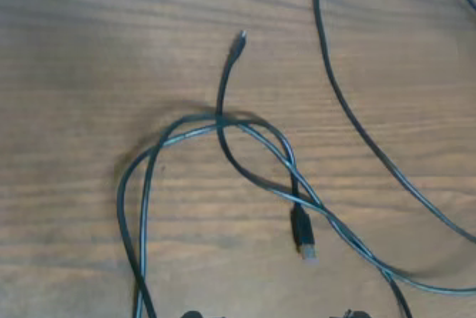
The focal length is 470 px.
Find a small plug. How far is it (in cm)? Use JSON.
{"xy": [304, 236], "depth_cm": 38.6}
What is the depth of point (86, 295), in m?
0.321
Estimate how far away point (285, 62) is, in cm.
43.0
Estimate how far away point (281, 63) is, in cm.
42.8
